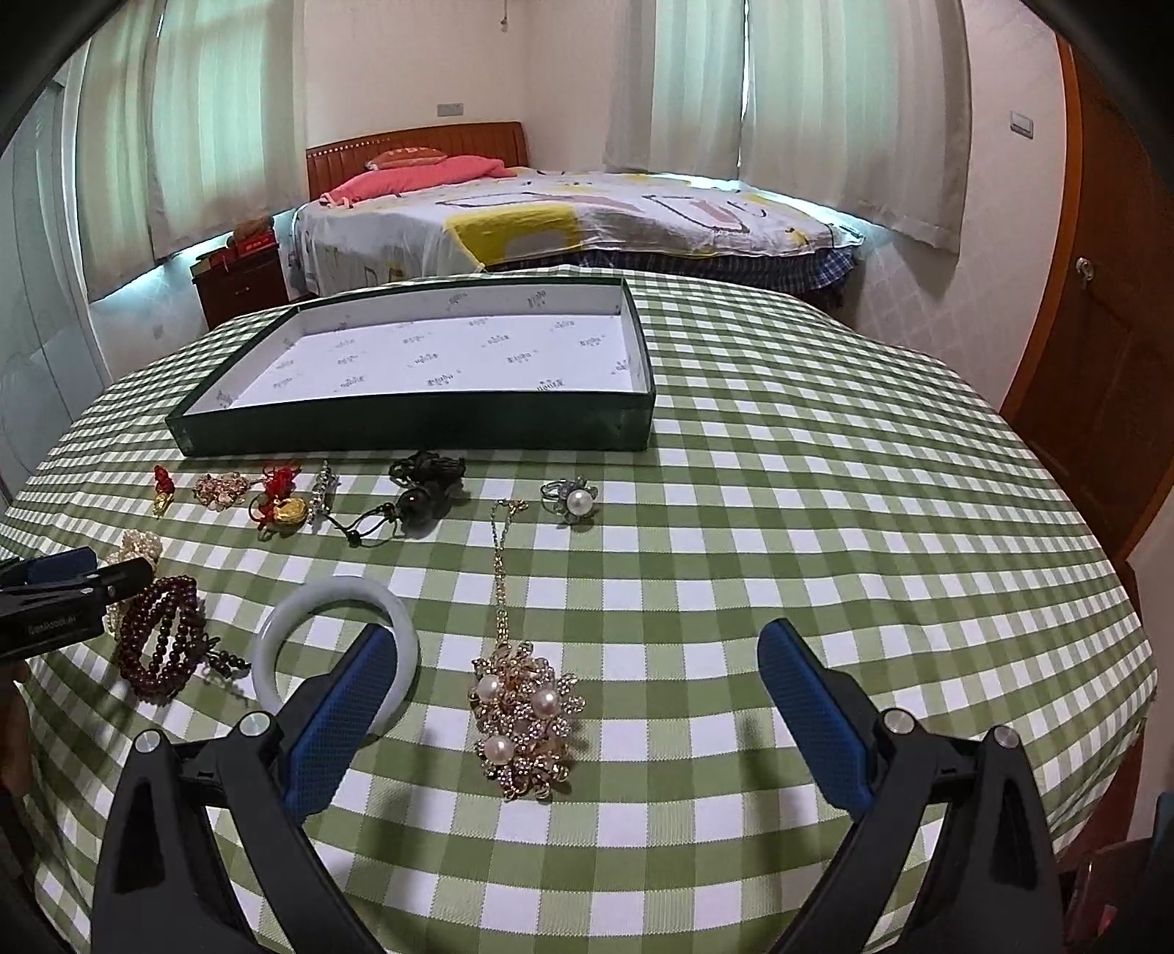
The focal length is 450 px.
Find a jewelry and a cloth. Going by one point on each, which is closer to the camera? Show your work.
Jewelry: at (572, 498), depth ≈ 19.1 cm
Cloth: at (821, 478), depth ≈ 22.1 cm
Depths: 19.1 < 22.1
Answer: jewelry
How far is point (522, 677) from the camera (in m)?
0.133
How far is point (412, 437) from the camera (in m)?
0.230
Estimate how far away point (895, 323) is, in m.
1.222
